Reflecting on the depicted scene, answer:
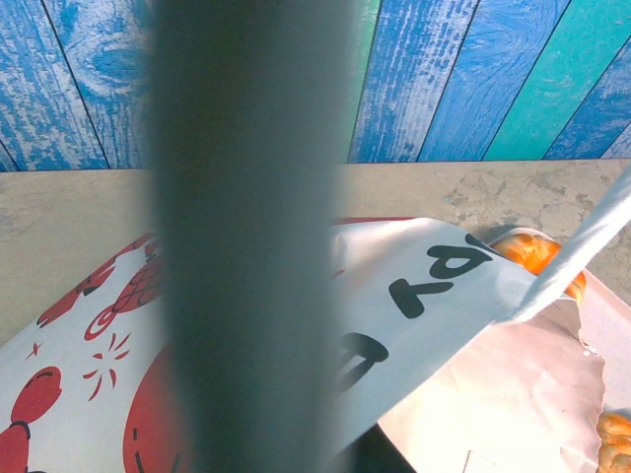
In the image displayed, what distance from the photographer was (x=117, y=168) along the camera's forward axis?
1.469 feet

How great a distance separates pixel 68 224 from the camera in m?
0.377

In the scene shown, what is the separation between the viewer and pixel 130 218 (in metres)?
0.390

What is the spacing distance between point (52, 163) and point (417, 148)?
1.417 ft

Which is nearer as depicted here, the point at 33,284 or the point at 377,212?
the point at 33,284

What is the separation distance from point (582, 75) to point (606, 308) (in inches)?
10.50

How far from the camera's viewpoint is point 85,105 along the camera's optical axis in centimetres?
38.6

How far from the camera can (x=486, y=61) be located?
41.1 cm

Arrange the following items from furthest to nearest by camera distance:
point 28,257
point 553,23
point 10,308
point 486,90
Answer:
point 486,90 > point 553,23 > point 28,257 > point 10,308

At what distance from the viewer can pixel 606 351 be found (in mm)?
355

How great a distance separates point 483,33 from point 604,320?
311 mm

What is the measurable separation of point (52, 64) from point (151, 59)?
0.298 feet

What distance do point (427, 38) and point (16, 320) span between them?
1.489ft

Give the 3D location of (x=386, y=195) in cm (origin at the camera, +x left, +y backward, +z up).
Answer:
(-8.1, -44.8, 4.8)

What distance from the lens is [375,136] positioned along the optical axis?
1.538 feet

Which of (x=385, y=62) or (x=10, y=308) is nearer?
(x=10, y=308)

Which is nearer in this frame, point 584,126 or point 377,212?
point 377,212

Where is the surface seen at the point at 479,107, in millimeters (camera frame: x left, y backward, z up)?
(-194, -457, 154)

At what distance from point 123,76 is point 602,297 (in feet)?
1.727

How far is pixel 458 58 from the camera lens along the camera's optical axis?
403mm

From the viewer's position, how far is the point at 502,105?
459 millimetres

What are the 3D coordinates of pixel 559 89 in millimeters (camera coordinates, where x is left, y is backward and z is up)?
(-287, -451, 175)

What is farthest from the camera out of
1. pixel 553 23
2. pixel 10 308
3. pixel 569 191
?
pixel 569 191
